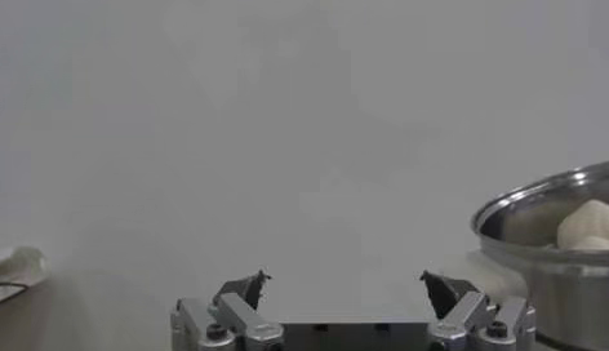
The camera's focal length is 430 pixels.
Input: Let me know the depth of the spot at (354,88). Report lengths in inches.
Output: 25.9
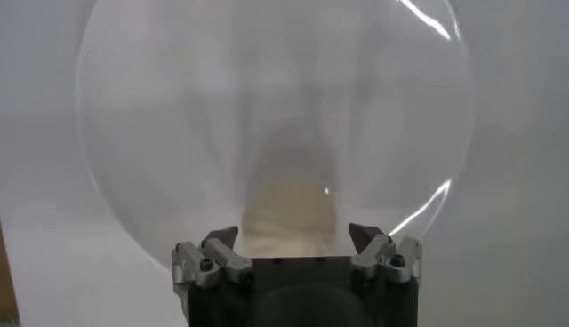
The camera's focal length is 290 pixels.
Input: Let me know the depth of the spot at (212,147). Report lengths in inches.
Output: 9.7
